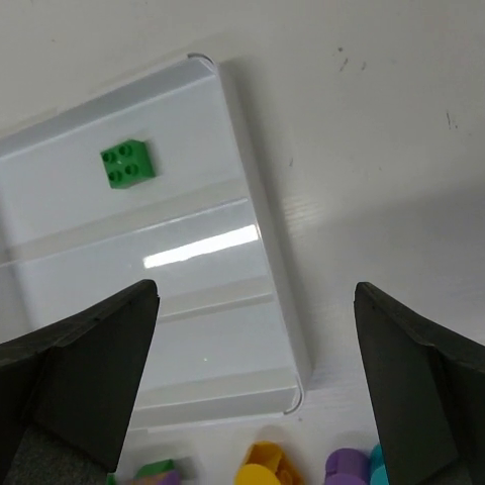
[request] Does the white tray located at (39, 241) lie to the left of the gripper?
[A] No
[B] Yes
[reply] [B]
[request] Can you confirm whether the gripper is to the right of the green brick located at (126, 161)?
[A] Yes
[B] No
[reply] [A]
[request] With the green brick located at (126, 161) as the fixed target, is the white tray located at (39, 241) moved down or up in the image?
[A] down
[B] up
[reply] [B]
